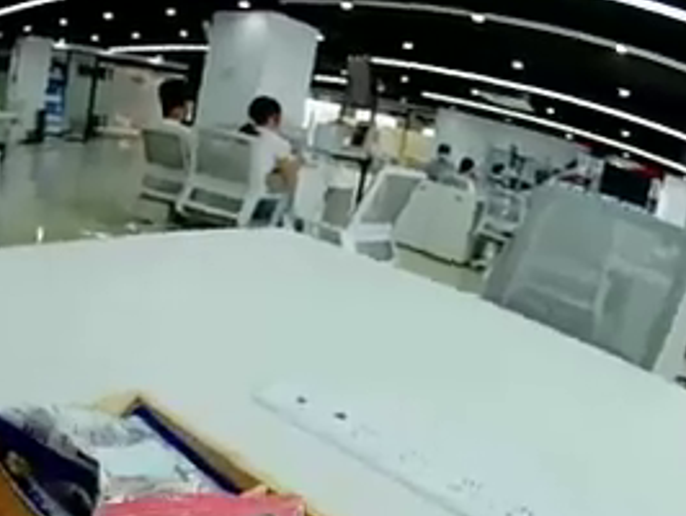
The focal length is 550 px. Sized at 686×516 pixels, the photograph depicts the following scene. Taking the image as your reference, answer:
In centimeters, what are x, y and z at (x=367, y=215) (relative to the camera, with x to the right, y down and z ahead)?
(11.0, -18.8, 239.0)

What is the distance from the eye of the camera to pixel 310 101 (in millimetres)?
5490

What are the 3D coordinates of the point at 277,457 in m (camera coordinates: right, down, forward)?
(-0.040, 0.127, 0.328)

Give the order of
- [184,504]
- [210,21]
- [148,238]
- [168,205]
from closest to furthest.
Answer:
[184,504]
[148,238]
[168,205]
[210,21]

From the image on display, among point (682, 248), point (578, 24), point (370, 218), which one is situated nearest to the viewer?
point (682, 248)

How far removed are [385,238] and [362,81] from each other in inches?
52.42

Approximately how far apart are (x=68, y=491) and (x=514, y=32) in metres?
5.453

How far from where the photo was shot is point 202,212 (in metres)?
3.098

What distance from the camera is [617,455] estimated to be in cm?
45.3

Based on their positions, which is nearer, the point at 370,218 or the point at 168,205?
the point at 370,218

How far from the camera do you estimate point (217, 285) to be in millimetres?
646

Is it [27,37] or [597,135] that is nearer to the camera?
[27,37]

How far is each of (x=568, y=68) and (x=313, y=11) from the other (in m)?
2.694

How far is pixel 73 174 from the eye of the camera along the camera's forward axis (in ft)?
13.967

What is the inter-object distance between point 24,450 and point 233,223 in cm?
295.9

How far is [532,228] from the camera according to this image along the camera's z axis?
1220 mm

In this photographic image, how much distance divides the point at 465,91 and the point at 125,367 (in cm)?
538.3

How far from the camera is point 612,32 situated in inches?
162.45

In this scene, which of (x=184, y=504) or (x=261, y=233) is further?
(x=261, y=233)

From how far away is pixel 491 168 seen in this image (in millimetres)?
5291

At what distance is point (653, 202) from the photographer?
490.3cm

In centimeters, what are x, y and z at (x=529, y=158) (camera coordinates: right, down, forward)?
(191.0, -104.1, 525.1)

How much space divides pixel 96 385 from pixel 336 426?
0.586 ft
